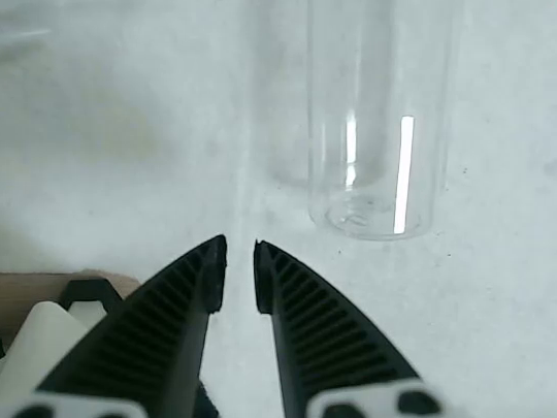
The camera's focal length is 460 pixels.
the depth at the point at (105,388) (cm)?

Approximately 8.2 centimeters

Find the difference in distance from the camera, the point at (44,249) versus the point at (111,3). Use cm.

Approximately 2.7 centimeters

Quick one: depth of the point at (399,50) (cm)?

Approximately 15.4 centimeters

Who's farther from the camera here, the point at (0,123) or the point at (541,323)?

The point at (541,323)

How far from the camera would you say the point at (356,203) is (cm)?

Approximately 17.3 centimeters

